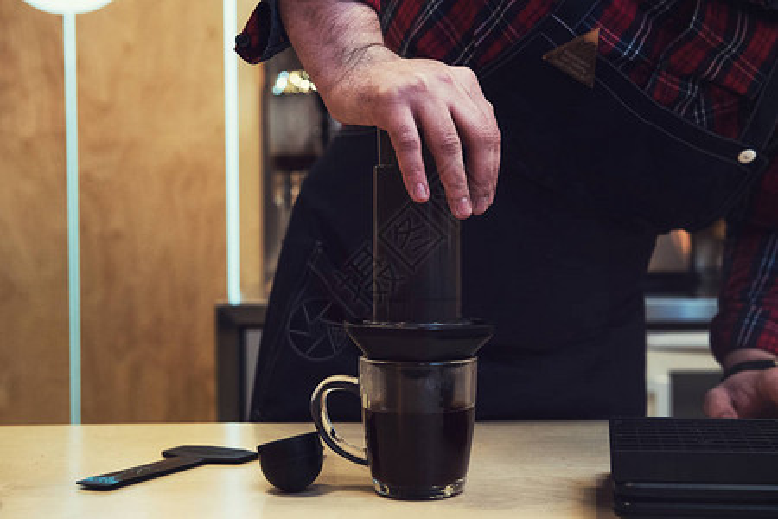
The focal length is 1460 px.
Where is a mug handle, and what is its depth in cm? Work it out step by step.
Position in the image: (325, 417)
Edge pixels: (327, 379), (346, 459)
Apparent size = sqrt((346 - 327)**2 + (459 - 379)**2) = 82 px
Physical size ~ 6.1 cm
Depth = focal length * physical size / apparent size = 1460 * 6.1 / 82 = 108.6 cm
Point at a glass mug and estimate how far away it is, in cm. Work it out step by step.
Position in the image: (408, 424)
Edge pixels: (318, 384), (469, 450)
Apparent size = sqrt((469 - 318)**2 + (450 - 384)**2) = 165 px
Physical size ~ 11.5 cm
Depth = focal length * physical size / apparent size = 1460 * 11.5 / 165 = 101.8 cm
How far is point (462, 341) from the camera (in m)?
1.02
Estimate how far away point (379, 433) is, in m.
1.04
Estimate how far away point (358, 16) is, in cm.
119.2
